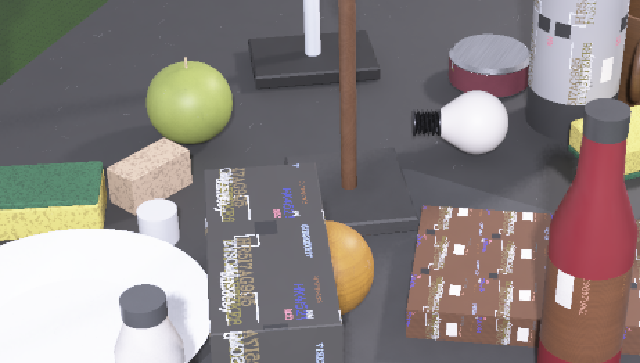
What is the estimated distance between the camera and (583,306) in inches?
34.96

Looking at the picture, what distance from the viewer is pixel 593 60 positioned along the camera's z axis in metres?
1.20

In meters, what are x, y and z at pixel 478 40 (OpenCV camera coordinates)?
(0.165, -0.146, 1.348)

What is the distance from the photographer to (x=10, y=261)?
1.08 meters

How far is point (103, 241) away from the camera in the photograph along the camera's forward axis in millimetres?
1095

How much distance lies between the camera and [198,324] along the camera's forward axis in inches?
39.35

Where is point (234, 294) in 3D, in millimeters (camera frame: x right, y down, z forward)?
(-46, 61, 701)

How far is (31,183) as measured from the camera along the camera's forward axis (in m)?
1.13

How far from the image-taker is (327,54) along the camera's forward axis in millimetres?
1371

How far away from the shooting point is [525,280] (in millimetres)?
1020

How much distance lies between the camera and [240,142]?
49.49 inches
